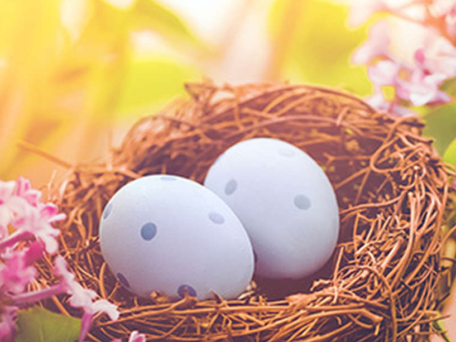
For a two-finger grasp, how wide is the egg shell at x=175, y=239? Report lengths in m.
0.032
From the camera, how far is the egg shell at x=175, y=239? Report lengths in m.
0.276
